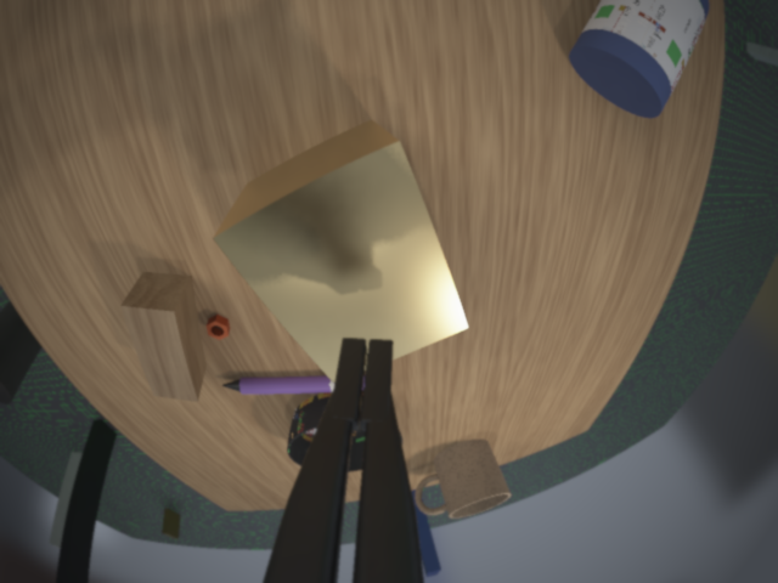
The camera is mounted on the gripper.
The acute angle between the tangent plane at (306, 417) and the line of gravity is 9°.
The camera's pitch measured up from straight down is 38°.
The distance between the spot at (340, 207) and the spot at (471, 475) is 38.7 cm.
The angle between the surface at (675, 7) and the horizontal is 25°.
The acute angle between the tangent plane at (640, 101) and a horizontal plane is 90°.
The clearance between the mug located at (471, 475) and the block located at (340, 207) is 29.8 cm.
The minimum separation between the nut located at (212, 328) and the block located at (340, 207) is 7.0 cm.
